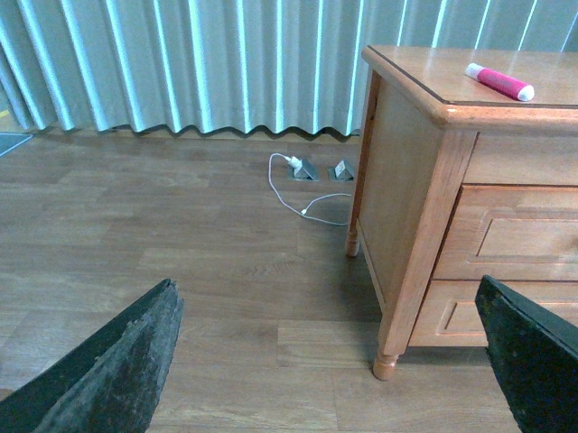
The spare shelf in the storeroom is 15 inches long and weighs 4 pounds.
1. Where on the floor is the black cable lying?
The cable on the floor is white, not black, and it lies near the cabinet's back leg.
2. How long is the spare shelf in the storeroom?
15 inches
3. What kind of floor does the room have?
A wood-plank floor
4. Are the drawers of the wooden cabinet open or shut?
Shut
5. Need the farther of the wood-plank floor at pixel 181,234 and the surface at 126,105 from the camera. Tell me briefly.
Looks like the surface at 126,105.
